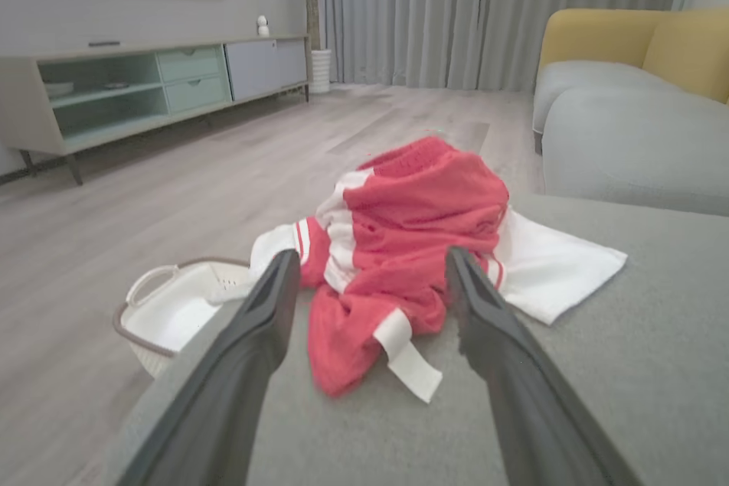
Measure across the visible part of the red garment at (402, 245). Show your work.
Physical span: about 20.6 cm
Edges: (311, 306), (500, 180)
Apparent span = sqrt((500 - 311)^2 + (306 - 180)^2) = 227 px
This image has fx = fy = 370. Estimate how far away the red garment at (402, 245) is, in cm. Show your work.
Depth = focal length * physical span / apparent span = 370 * 20.6 / 227 = 33.6 cm
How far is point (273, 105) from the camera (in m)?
2.993
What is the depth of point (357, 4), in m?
3.755
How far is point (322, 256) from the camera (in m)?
0.329
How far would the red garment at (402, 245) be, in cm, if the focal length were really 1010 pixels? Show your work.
Depth = focal length * physical span / apparent span = 1010 * 20.6 / 227 = 91.7 cm
